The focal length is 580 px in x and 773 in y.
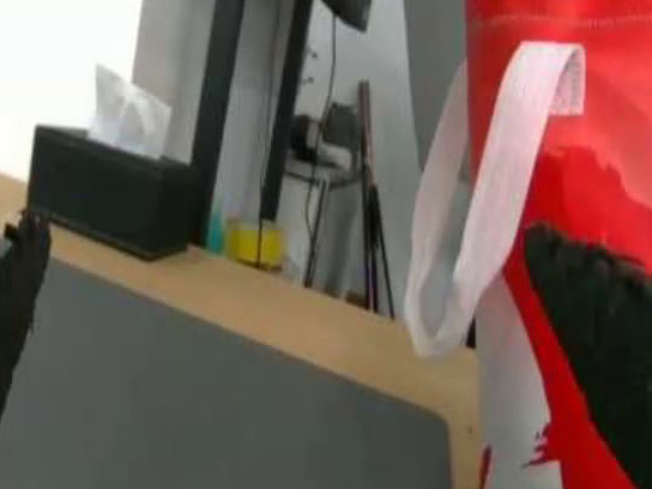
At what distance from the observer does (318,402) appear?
1.731ft

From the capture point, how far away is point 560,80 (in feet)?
0.861

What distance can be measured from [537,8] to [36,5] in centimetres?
88.0

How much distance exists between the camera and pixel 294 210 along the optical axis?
2.080 metres

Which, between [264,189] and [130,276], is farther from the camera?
[264,189]

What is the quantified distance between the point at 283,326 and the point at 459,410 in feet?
0.662

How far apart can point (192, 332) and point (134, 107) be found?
0.957 ft

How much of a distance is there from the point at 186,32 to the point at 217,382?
67.0cm

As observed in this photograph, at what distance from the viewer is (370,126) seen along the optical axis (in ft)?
9.251

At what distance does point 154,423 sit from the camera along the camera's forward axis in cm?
41.4

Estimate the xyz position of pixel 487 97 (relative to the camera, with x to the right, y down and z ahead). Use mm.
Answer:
(80, -56, 308)

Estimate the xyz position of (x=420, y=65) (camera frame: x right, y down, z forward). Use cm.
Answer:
(30.5, -44.7, 200.0)

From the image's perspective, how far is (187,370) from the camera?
500mm

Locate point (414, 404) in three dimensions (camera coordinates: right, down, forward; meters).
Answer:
(0.084, 0.119, 0.592)

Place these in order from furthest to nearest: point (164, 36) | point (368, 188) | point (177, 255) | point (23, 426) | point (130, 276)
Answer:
1. point (368, 188)
2. point (164, 36)
3. point (177, 255)
4. point (130, 276)
5. point (23, 426)

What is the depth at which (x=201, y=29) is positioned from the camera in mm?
1081

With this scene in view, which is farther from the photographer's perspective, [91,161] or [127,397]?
[91,161]

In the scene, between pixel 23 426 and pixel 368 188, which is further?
pixel 368 188

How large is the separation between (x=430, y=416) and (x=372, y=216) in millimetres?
2333

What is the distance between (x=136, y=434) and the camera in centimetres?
39.5

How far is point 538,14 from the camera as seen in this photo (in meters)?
0.282

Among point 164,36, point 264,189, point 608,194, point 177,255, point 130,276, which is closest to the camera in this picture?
point 608,194

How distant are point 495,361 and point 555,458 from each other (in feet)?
0.155
